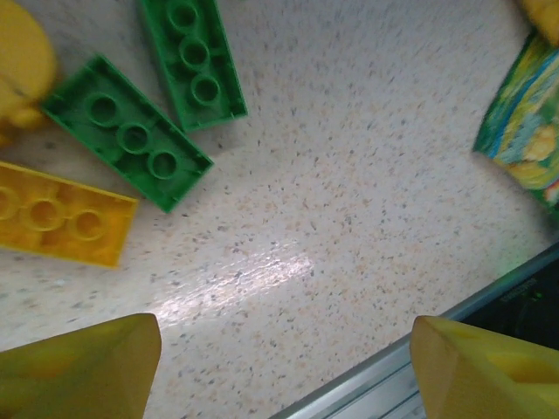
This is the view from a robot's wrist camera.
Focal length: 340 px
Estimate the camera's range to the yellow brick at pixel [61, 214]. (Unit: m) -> 0.134 m
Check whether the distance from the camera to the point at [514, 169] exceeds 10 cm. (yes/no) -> yes
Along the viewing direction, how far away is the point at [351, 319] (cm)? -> 22.9 cm
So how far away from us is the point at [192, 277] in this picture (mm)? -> 181 mm
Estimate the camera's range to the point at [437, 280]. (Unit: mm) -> 259 mm
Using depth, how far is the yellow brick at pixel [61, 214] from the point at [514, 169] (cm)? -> 29.6 cm
